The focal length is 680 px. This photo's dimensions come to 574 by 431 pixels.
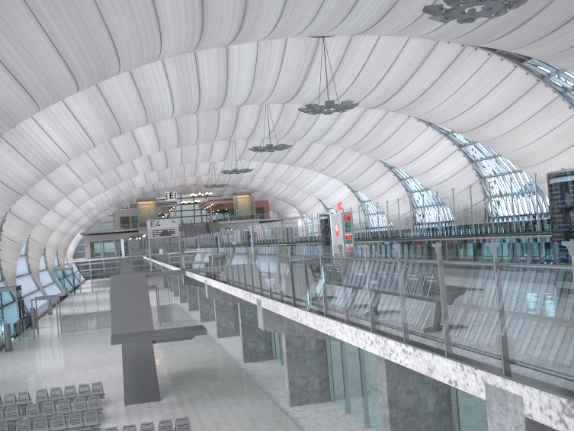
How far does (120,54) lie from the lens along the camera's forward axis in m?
30.4

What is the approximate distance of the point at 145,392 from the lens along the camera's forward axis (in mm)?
27793

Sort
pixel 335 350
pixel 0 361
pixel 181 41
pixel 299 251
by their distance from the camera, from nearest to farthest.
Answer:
1. pixel 299 251
2. pixel 335 350
3. pixel 181 41
4. pixel 0 361

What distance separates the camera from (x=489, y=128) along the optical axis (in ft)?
181

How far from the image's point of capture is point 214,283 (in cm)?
2231

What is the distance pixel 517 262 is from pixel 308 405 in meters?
21.1

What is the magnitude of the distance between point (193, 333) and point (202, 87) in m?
25.3

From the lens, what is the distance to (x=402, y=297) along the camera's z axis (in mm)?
7139

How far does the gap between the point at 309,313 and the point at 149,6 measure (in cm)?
2087

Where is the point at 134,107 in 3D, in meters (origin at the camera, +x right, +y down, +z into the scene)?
(-10.47, -7.38, 46.55)

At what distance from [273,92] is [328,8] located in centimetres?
1849

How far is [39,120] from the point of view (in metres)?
42.8

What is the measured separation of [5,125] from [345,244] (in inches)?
730

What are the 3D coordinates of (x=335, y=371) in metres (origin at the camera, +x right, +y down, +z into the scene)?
(1.76, 5.70, 24.66)

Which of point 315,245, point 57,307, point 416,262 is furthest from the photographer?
point 57,307

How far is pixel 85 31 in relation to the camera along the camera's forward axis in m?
27.6

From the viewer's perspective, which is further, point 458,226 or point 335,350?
point 335,350

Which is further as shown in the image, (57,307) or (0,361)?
(57,307)

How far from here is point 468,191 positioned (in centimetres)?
1810

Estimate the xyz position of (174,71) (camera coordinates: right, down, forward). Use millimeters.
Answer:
(-7417, -9467, 44595)

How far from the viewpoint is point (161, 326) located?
2080 inches

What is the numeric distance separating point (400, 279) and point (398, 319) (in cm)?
46

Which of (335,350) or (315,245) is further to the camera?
(315,245)
